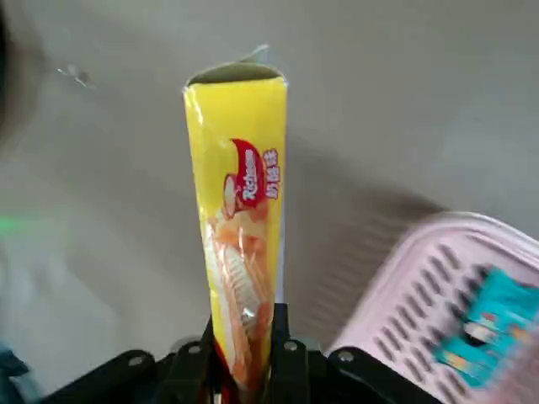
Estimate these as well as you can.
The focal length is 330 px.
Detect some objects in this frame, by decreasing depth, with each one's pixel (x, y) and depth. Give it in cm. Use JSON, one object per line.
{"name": "pink plastic basket", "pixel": [416, 300], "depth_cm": 39.1}
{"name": "teal snack packet", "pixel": [501, 318], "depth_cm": 32.6}

